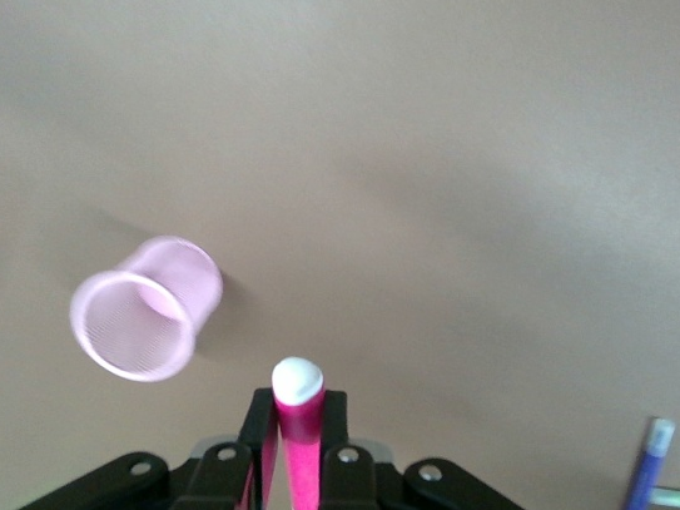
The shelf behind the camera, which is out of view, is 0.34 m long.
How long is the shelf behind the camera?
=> 0.34 m
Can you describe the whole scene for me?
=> A black gripper at the bottom of the view is holding a bright pink marker with a white end over a plain greyish-beige surface. A pale pink mesh cup lies on its side to the left. At the lower right edge, a blue pen-like item and a pale green one are partly in view.
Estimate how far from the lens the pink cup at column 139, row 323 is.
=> 42.6 cm, roughly.
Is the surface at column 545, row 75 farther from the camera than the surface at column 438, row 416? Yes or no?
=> no
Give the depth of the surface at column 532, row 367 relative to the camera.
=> I'd estimate 46.5 cm.
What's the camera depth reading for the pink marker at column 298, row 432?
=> Depth: 14.9 cm.
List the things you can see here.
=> A pale pink mesh cup, a pink marker with a white end, a black gripper, and parts of a blue and a pale green pen-like item.
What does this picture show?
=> It shows a black gripper holding a pink marker above a plain surface where a pale pink mesh cup is lying on its side.
